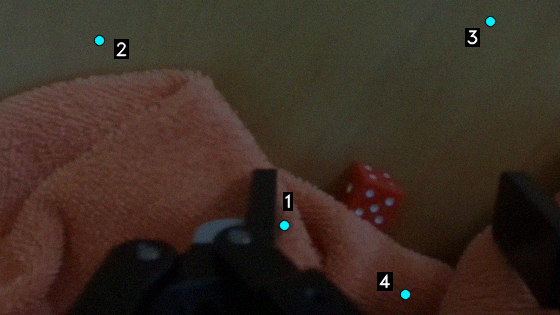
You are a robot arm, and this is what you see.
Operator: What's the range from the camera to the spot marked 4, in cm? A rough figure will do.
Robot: Approximately 18 centimeters
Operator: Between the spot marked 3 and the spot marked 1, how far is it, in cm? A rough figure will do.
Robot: Approximately 9 centimeters
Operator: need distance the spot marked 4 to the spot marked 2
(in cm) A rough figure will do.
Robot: Approximately 12 centimeters
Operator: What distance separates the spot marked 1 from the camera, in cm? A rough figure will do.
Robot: Approximately 16 centimeters
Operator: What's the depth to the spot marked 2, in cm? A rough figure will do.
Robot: Approximately 17 centimeters
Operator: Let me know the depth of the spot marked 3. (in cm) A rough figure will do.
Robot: Approximately 18 centimeters
